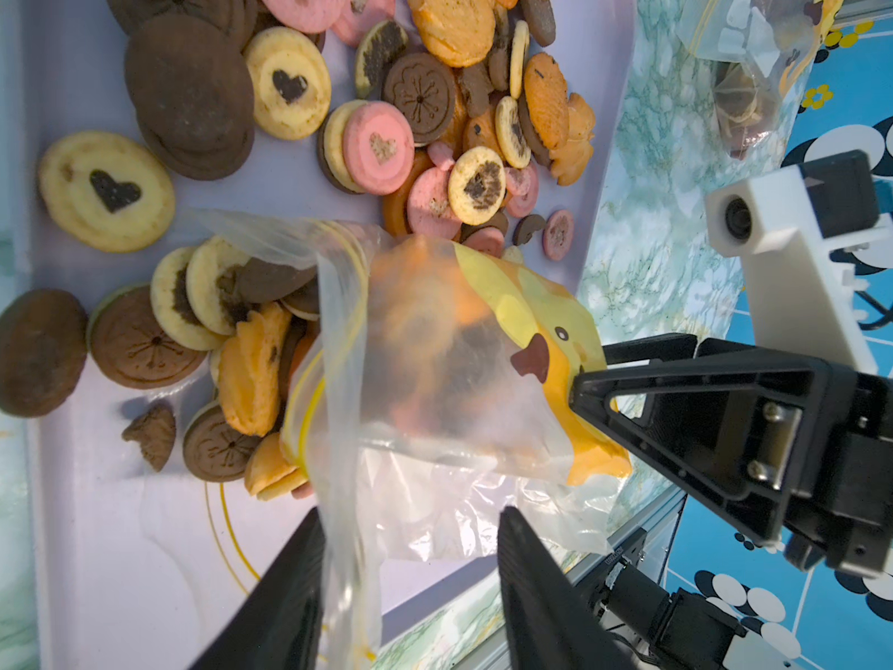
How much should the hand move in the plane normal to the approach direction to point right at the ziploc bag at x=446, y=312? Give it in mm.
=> You'd move 15 millimeters to the right and 27 millimeters up.
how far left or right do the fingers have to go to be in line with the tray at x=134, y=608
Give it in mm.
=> Just about 107 millimeters to the left.
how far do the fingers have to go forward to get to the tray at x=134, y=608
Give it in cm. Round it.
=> That'd be 2 centimeters.
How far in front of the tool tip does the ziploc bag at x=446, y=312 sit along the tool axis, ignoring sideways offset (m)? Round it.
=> Close to 0.06 meters.
